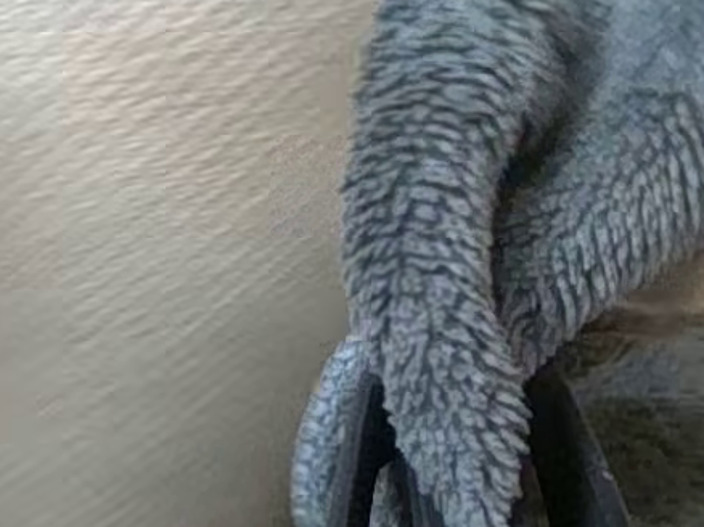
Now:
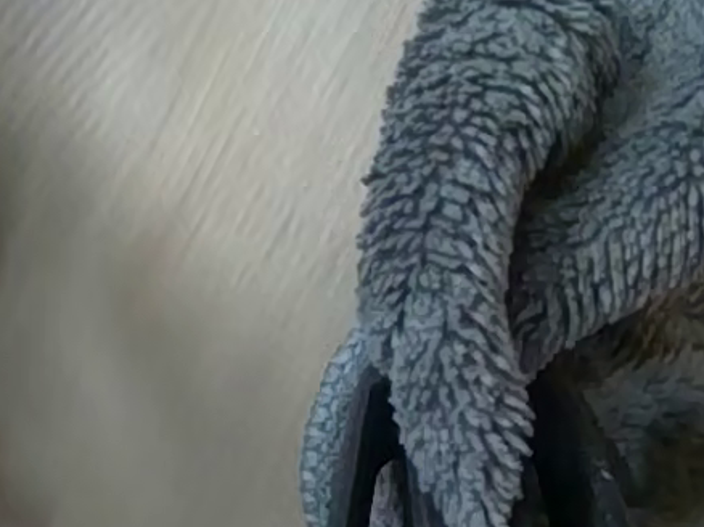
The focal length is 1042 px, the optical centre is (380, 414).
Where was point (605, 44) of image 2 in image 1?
moved
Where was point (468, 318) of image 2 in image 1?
moved
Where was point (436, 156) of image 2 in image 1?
moved
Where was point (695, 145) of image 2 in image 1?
moved
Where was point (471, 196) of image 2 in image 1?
moved
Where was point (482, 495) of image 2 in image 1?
moved
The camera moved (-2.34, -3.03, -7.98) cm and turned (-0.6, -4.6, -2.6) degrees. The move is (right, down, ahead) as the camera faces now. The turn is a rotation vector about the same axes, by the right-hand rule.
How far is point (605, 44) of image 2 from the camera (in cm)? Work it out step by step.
In image 1: it moved, so can't triangulate
Estimated depth: about 12.4 cm
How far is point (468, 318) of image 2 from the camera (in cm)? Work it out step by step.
In image 1: it moved, so can't triangulate
Estimated depth: about 10.6 cm
